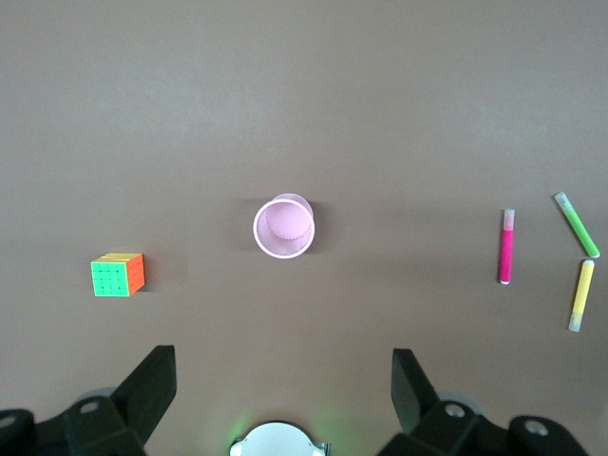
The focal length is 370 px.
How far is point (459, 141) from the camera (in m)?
0.601
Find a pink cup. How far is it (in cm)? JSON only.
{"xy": [283, 223], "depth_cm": 63.0}
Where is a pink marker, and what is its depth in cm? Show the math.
Location: (509, 213)
Endpoints: (505, 283), (509, 209)
Apparent size = √((509 − 505)² + (283 − 209)²) = 74 px
Actual size ≈ 13.0 cm
Distance from the camera = focal length × actual size ÷ apparent size = 370 × 13.0 ÷ 74 = 65.0 cm
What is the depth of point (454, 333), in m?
0.673
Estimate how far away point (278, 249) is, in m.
0.579
